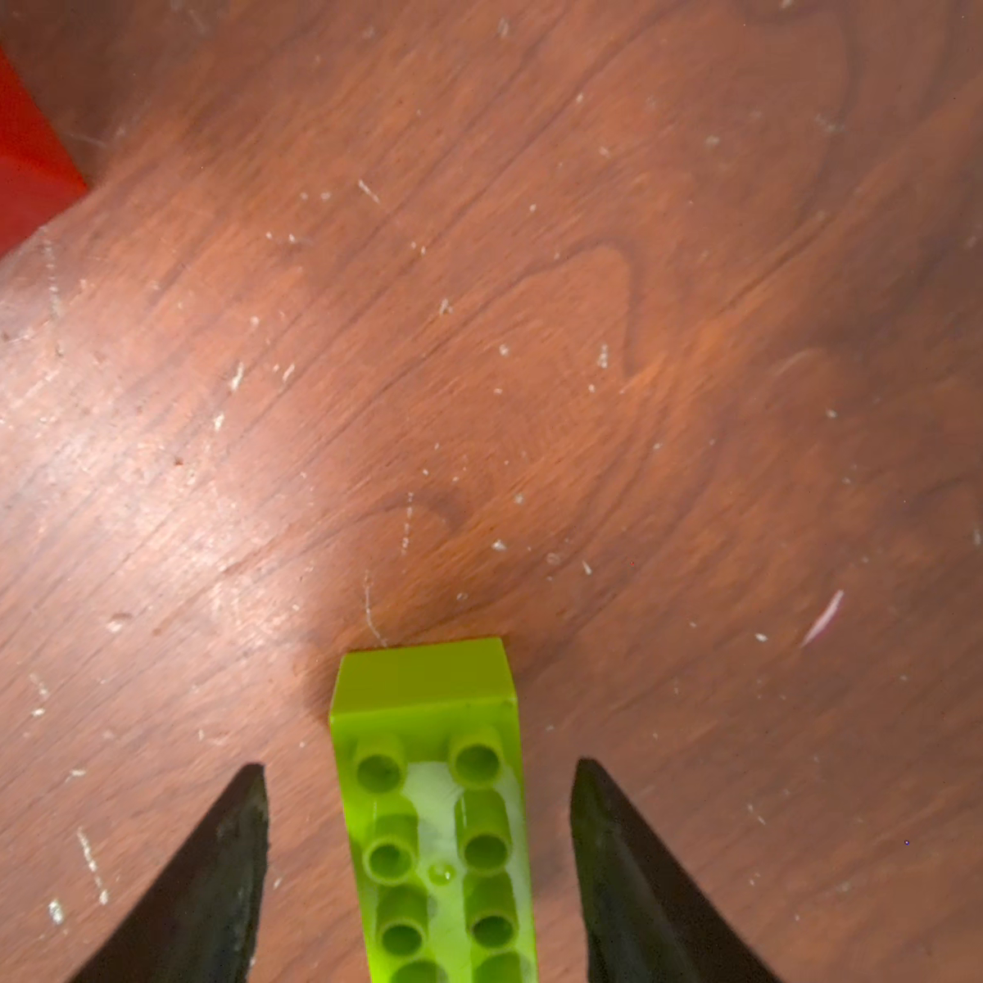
The TCP reaches the oblong lime-green studded plastic brick near (433, 853) after a tool-frame translation of 0.1 cm right, 0.3 cm down and 0.7 cm back.
